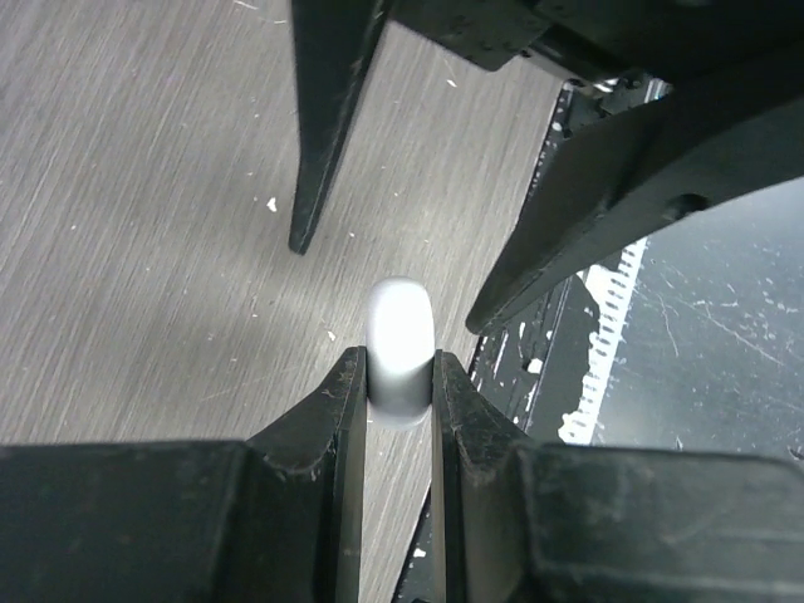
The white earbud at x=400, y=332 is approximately 1.9 cm in width.
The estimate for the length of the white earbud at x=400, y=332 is 4.4 cm.
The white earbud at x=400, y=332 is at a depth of 13.9 cm.
